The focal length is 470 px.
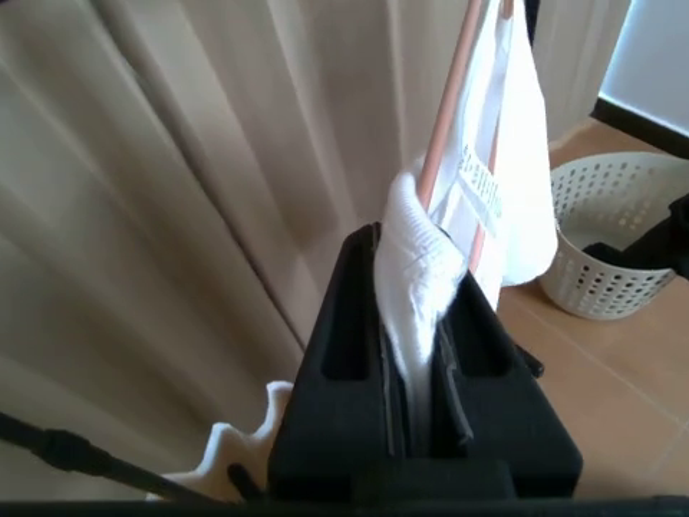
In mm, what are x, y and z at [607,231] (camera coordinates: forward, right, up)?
(1297, 753, 76)

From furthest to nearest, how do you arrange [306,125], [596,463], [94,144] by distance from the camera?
[596,463]
[306,125]
[94,144]

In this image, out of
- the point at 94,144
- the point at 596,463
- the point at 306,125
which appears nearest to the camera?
the point at 94,144

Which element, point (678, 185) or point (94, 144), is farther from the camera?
point (678, 185)

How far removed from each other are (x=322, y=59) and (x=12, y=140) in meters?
0.414

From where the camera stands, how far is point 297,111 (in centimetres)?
73.5

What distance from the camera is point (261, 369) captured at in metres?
1.144

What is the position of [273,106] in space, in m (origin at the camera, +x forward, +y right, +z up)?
(0.703, -0.106, 0.228)

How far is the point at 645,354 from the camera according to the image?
1163 millimetres

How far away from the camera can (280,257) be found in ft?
3.011

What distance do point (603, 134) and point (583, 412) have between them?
2.909 feet

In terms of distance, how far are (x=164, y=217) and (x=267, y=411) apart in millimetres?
763

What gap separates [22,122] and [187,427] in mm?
787

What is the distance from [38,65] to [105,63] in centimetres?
6.4

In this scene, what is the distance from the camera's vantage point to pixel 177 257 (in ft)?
2.526

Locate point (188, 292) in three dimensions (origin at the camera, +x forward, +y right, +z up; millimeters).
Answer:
(835, -275, -60)

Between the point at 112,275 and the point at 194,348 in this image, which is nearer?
the point at 112,275

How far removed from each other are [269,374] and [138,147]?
71.4 cm

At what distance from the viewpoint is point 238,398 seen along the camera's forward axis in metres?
1.159

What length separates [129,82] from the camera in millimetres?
552

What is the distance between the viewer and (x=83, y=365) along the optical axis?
0.761 meters

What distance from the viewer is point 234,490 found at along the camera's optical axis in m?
1.170
